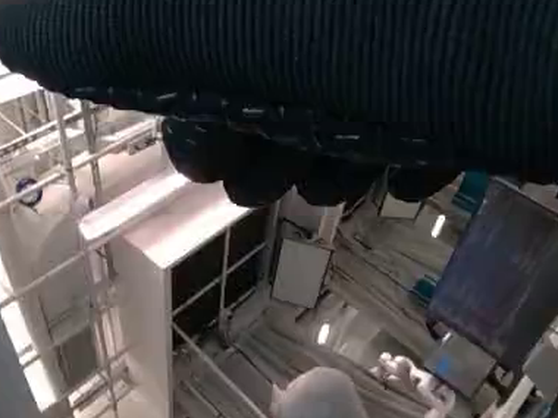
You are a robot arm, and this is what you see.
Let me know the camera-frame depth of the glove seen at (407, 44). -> 2.7 inches
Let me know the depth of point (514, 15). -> 2.5 inches
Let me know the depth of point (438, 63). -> 2.7 inches
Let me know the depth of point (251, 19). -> 2.9 inches
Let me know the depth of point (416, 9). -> 2.6 inches
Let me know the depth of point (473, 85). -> 2.6 inches
